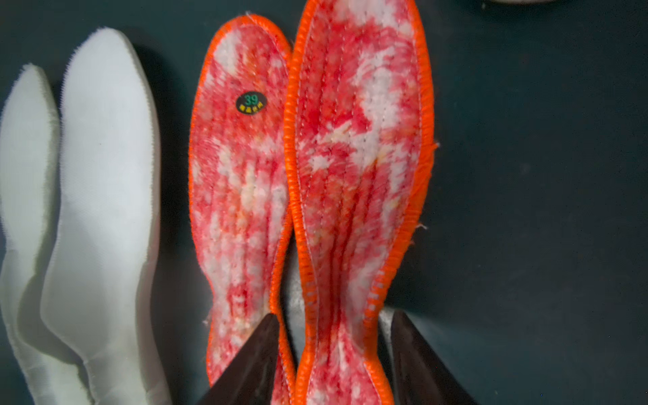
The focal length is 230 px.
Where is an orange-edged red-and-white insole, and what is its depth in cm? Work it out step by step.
Position in the image: (358, 99)
Endpoints: (290, 202), (423, 202)
Span in pixels = 423 - 290 = 133 px
Real span ~ 5.9 cm
Depth = focal length * real span / span in pixels = 230 * 5.9 / 133 = 10.2 cm
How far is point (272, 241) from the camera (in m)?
0.123
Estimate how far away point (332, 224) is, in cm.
10.5
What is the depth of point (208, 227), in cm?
12.7
